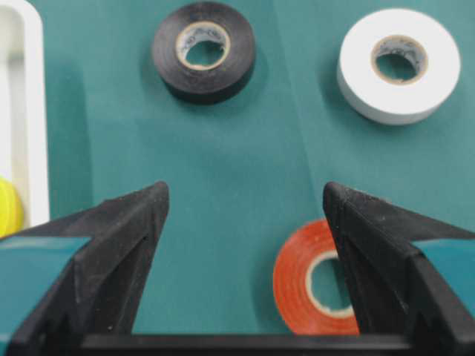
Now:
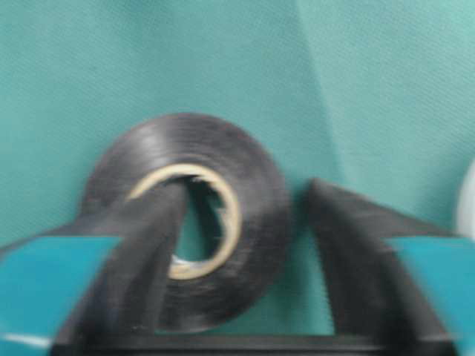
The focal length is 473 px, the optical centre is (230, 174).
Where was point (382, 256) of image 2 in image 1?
on the gripper
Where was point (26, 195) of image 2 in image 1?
[119, 55]
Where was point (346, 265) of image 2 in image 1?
on the gripper
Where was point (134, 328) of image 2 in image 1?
on the gripper
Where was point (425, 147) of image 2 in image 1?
[313, 45]
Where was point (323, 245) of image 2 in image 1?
on the gripper
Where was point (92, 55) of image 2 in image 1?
out of view
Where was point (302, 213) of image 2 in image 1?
on the gripper
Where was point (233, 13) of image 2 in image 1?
out of view
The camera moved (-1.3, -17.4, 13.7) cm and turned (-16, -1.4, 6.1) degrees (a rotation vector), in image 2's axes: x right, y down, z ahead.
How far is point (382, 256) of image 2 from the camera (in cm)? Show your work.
Same point in image 1: it moves with the camera, so can't triangulate
Depth ≈ 8.3 cm
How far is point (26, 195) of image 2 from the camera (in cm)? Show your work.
Same point in image 1: (119, 55)
Lens distortion: small
With the camera's turn undone = (119, 55) rotated by (16, 1.4, -6.1) degrees = (98, -85)
Disparity in y = -85 - 195 = -280 px
Pixels from centre = -85 - 174 = -259 px
Depth = (focal length * move down - pixels from centre * move ahead) / disparity = (473 * (-17.4) - (-259) * 13.7) / (-280) = (-8230.2 - (-3548.3)) / (-280) = -4681.9 / (-280) = 16.7 cm
